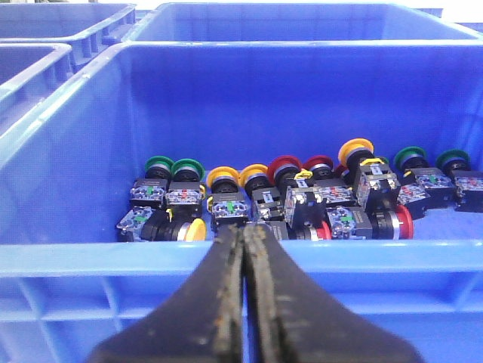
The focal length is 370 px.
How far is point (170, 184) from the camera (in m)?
0.408
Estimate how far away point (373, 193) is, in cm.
35.6
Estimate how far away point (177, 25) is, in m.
0.669
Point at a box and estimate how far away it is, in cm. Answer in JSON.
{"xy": [192, 22], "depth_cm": 66.8}
